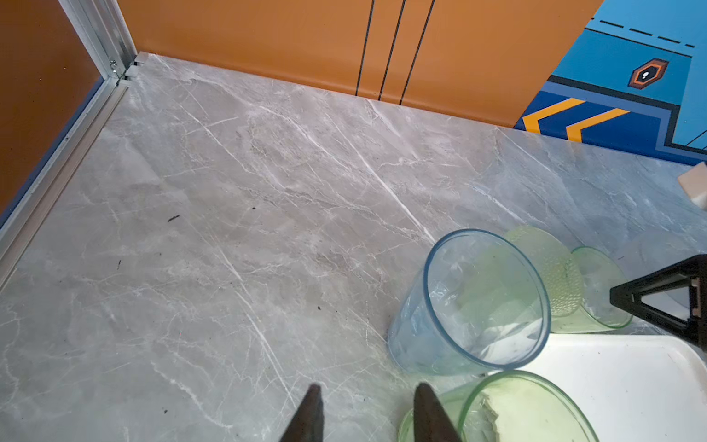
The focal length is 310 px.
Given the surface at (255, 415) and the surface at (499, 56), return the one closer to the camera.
The surface at (255, 415).
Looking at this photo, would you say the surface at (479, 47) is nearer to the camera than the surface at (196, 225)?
Nope.
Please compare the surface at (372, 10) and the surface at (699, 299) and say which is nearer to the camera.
The surface at (699, 299).
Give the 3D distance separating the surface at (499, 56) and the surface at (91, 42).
0.548 m.
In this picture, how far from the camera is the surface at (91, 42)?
0.425 m.
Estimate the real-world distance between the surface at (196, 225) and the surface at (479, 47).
0.420 m.
